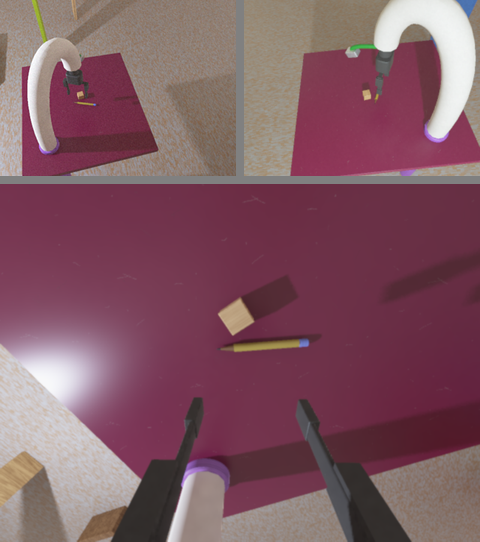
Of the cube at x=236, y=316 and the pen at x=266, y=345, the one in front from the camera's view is the cube.
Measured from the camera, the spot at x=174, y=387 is 0.29 metres away.
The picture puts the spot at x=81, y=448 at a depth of 1.49 metres.
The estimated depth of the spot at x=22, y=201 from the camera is 0.20 metres.
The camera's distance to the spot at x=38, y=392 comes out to 1.28 metres.
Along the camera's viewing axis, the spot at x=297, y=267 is 0.22 metres out.
